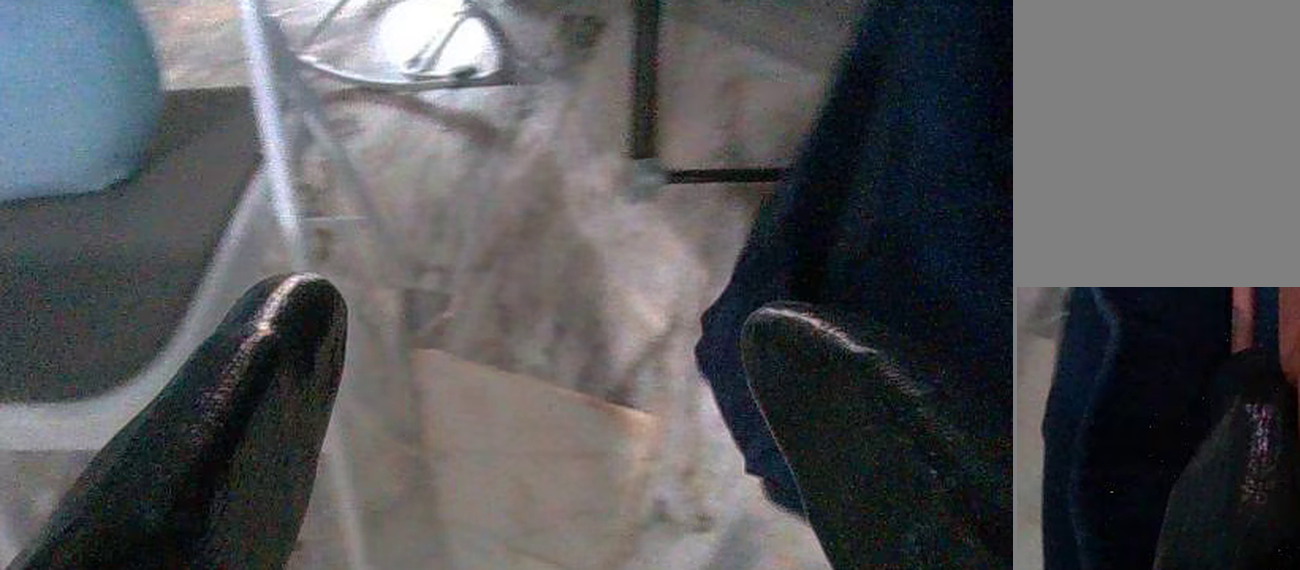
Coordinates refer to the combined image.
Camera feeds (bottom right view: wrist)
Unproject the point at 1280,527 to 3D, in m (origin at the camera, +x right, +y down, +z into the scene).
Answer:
(0.013, 0.011, 0.059)

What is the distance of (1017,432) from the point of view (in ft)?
2.843

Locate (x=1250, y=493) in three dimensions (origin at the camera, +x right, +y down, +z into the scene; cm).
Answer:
(1.0, 0.7, 6.0)

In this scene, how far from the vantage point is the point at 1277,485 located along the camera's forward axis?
0.199 ft

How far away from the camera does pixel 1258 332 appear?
0.330 feet

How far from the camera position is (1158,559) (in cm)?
6.2

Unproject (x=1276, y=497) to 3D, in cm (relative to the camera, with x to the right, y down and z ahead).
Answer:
(1.3, 0.8, 6.0)

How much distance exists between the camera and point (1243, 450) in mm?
63

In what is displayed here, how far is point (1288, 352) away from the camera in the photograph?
0.241 feet

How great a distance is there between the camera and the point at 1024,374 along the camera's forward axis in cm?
89.9

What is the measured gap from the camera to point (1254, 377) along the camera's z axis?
0.073 meters

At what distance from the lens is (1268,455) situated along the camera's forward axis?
0.062 metres
